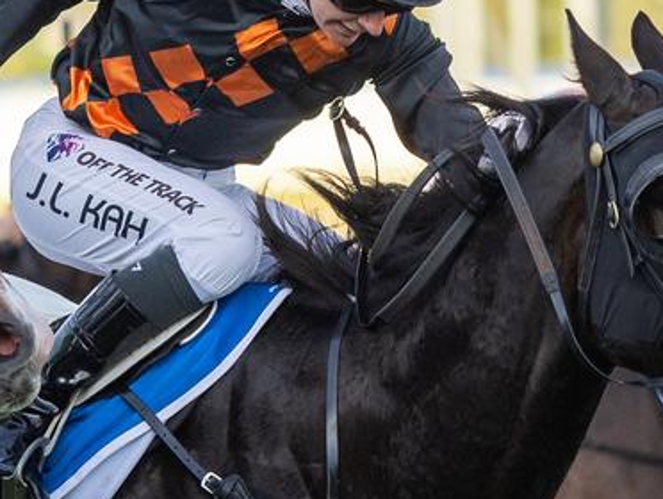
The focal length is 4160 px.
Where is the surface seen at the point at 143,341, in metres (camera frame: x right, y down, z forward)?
(-0.37, 0.18, 8.21)

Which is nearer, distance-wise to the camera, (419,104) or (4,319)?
(4,319)

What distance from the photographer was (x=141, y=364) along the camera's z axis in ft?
27.1

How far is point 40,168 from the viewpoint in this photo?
8.72 meters

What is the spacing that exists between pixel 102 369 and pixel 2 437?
272mm

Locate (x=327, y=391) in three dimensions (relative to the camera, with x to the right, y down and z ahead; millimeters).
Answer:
(-9, 272, 7980)

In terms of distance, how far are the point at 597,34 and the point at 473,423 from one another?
1881 centimetres

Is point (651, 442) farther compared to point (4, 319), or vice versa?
point (651, 442)

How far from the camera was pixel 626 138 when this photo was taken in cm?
739

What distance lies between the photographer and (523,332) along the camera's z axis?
766 centimetres

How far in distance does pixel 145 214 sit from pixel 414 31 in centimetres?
94

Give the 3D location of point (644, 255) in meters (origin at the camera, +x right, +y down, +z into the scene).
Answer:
(0.55, 0.01, 7.31)

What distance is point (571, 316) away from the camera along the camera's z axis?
7.56m

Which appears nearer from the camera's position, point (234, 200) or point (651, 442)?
point (234, 200)

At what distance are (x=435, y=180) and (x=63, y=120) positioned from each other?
3.83 feet

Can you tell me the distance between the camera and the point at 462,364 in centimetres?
777

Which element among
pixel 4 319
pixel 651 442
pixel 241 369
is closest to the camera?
pixel 4 319

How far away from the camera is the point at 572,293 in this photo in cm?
758

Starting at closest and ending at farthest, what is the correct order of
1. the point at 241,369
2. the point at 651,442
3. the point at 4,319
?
the point at 4,319
the point at 241,369
the point at 651,442

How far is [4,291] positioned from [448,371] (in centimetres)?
110

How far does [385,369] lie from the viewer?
795 cm

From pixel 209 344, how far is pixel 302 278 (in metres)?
0.29

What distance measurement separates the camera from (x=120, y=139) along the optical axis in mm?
8772
